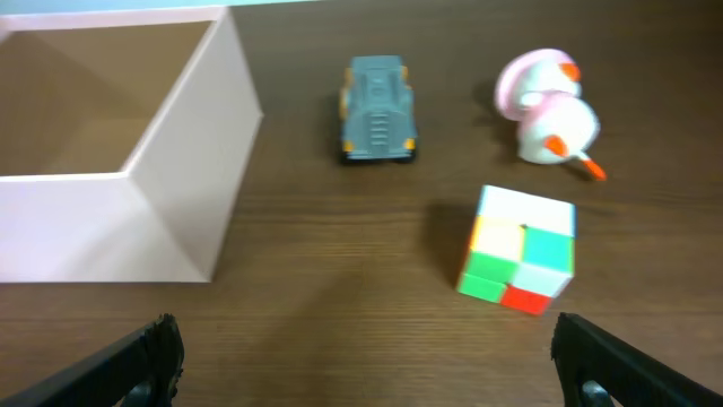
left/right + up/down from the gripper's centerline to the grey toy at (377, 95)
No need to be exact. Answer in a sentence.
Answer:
Go 0.01 m right and 0.03 m up.
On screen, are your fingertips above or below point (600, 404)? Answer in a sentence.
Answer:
In the shot, the fingertips are above point (600, 404).
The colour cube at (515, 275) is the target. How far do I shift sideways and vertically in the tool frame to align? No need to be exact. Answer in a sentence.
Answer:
You'd move 0.08 m right and 0.05 m down.
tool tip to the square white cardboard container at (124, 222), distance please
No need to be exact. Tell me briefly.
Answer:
Around 0.16 m, I'd say.
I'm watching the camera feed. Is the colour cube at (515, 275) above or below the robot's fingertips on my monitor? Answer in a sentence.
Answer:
The colour cube at (515, 275) appears above the robot's fingertips in the picture.
